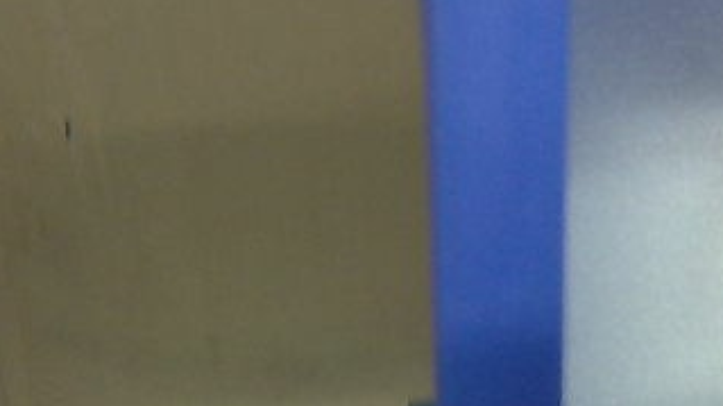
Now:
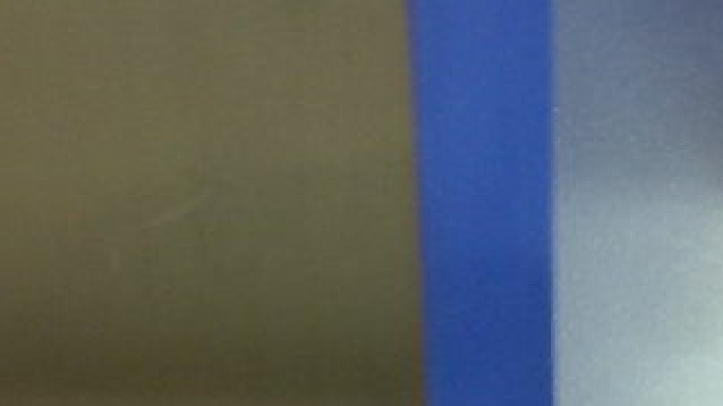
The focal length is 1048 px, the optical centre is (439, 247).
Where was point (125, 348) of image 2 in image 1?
out of view
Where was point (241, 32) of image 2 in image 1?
out of view
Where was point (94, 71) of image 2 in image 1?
out of view
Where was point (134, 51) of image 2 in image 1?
out of view
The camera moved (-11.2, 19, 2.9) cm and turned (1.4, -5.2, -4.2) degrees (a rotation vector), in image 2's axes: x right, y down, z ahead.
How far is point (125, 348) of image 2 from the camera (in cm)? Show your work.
In image 1: out of view, so can't triangulate
Depth ≈ 39.6 cm
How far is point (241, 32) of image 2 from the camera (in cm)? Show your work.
In image 1: out of view, so can't triangulate
Depth ≈ 36.6 cm
